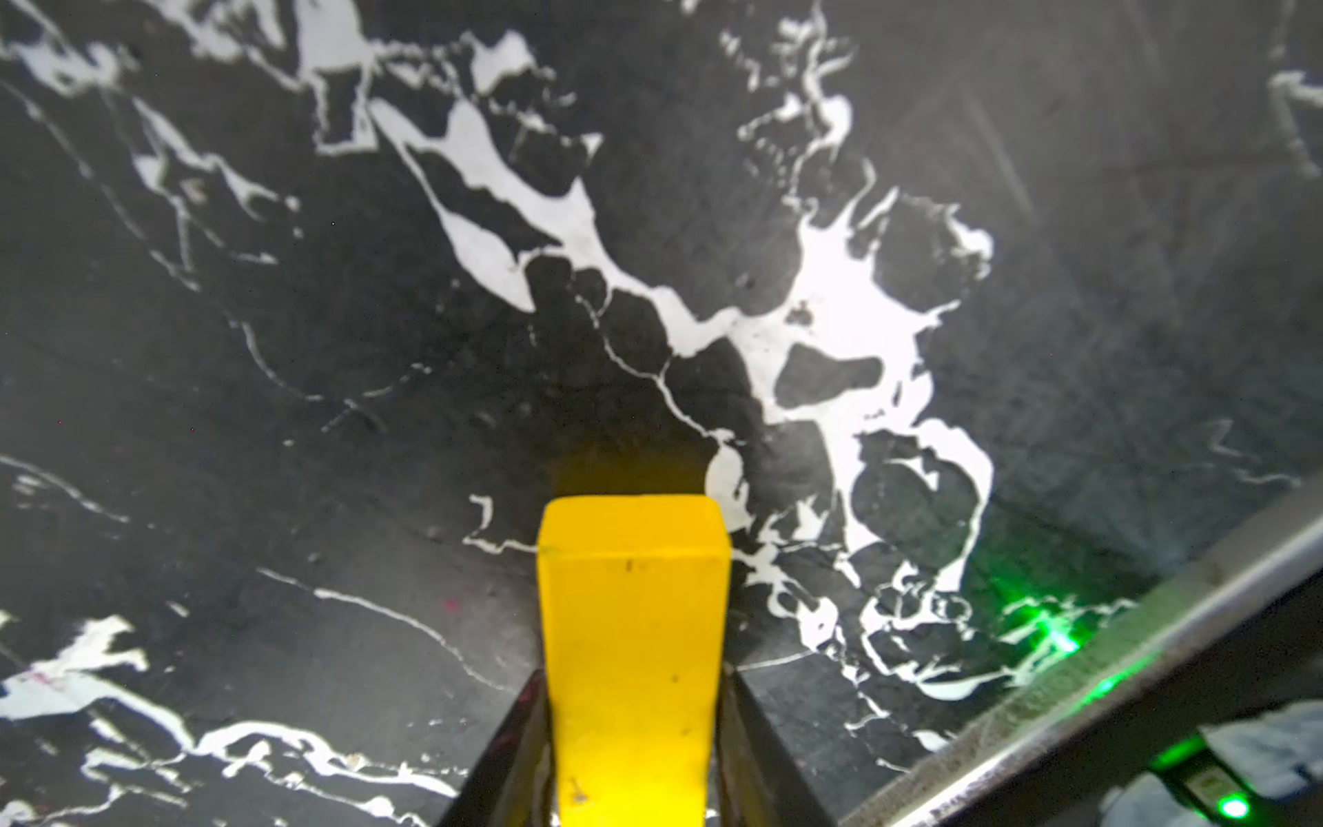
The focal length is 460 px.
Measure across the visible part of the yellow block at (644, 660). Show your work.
Real size ≈ 2.9 cm
Edges: (546, 660), (719, 660)
Apparent size = 719 − 546 = 173 px
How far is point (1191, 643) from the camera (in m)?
0.103
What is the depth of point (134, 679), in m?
0.096
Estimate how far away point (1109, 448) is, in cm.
8.3
